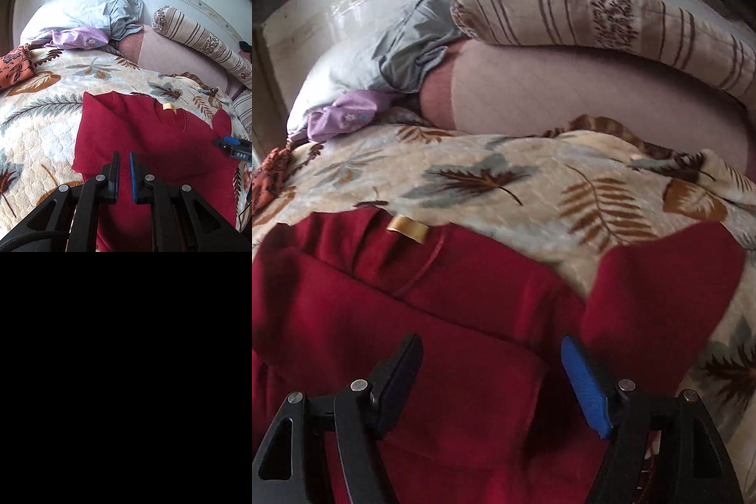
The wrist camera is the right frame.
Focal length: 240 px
what is distance between the point at (x=484, y=109) and the unfolded sleeve located at (x=664, y=294)
(A) 16.3 in
(B) 7.7 in

A

what is distance of the point at (x=462, y=335) to the camera
(A) 3.5 in
(B) 6.3 in
(C) 1.9 in

B

Distance from camera to the point at (x=502, y=104) minus distance to the point at (x=513, y=391): what is it?
(A) 24.9 in
(B) 10.0 in
(C) 15.8 in

B

What's the distance from my viewpoint to the unfolded sleeve located at (x=664, y=294)?
(A) 6.4 in
(B) 9.2 in

A

Let me know the depth of the point at (x=374, y=280).
(A) 2.1 in
(B) 4.0 in
(C) 7.7 in
(D) 14.8 in

C

Give me the depth of the point at (x=484, y=109).
(A) 23.6 in
(B) 15.5 in
(C) 10.2 in
(D) 6.7 in

B

What's the camera depth reading for the point at (x=358, y=317)?
(A) 11.3 in
(B) 20.0 in
(C) 35.5 in
(D) 6.4 in

D

